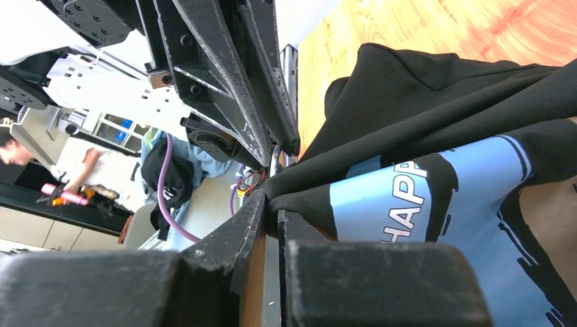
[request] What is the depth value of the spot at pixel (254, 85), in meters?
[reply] approx. 0.144 meters
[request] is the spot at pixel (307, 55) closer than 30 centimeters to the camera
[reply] no
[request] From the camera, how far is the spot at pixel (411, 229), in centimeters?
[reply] approx. 11.8 centimeters
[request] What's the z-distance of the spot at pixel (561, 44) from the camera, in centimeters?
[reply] approx. 21.4 centimeters
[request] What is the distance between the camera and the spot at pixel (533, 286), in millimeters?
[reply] approx. 153 millimeters
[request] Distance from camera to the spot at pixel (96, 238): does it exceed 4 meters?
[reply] no
